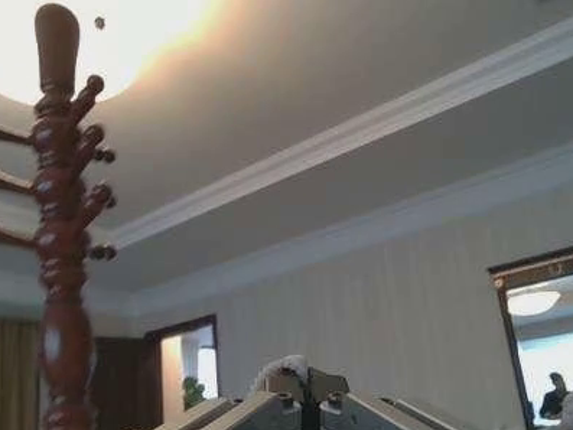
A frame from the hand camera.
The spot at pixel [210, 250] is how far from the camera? 4223 mm
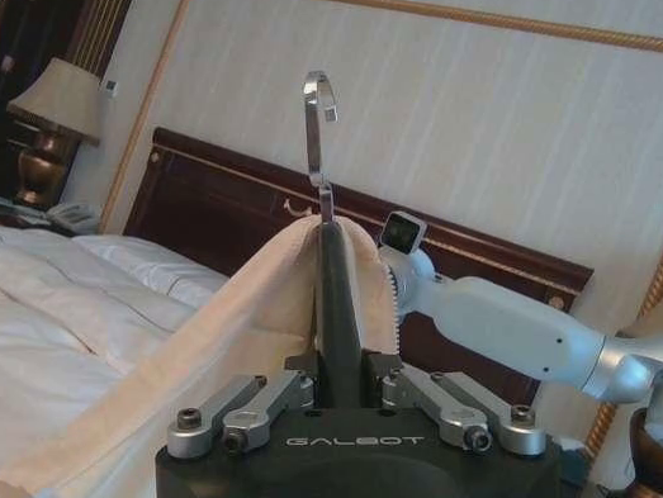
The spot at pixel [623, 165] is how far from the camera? 1657 mm
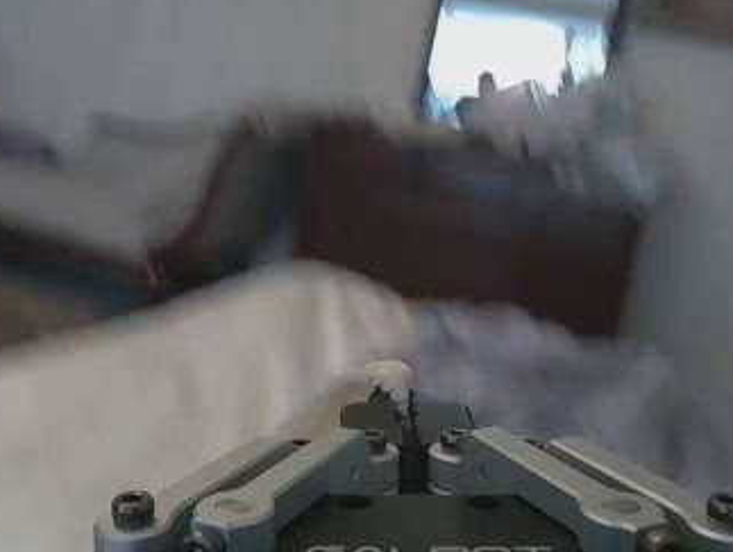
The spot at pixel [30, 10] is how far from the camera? 3762 mm
